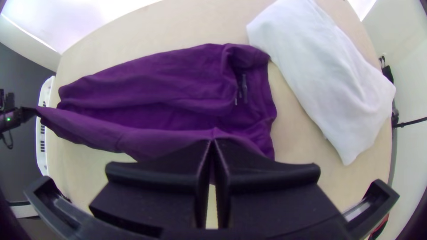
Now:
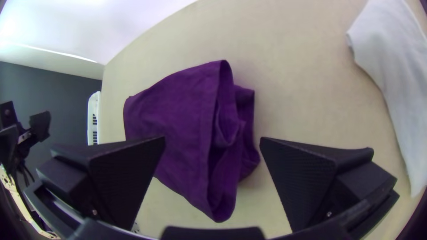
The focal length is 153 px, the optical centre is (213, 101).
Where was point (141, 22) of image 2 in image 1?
[103, 16]
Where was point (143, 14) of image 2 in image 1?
[107, 10]
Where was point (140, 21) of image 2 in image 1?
[102, 15]
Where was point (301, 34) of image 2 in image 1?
[214, 30]
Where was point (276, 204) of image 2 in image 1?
hidden
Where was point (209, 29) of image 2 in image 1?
[151, 25]
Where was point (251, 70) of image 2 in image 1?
hidden
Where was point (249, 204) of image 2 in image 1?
hidden
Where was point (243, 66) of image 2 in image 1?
[168, 51]
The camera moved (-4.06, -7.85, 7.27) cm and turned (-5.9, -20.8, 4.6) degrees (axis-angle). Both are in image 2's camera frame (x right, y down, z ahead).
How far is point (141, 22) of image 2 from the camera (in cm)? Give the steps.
Same point in image 1: (103, 16)
Lens distortion: too large to triangulate
Depth by eye ~ 50.5 cm
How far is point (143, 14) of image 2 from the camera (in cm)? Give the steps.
Same point in image 1: (107, 10)
Lens distortion: too large to triangulate
Depth by eye ~ 46.4 cm
